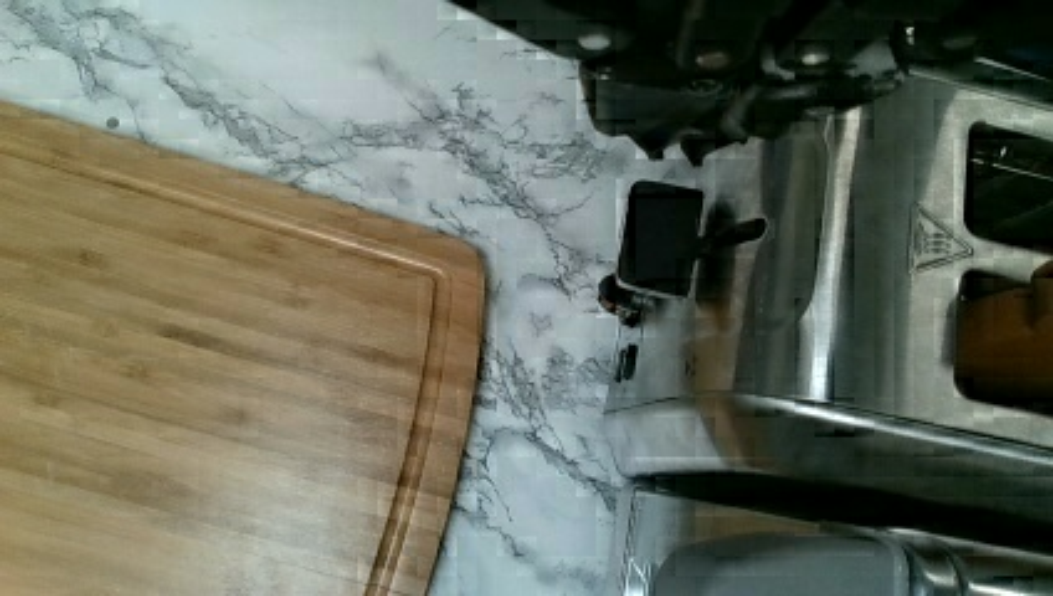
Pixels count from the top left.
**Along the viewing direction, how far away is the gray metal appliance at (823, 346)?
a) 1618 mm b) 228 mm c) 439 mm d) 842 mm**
b)

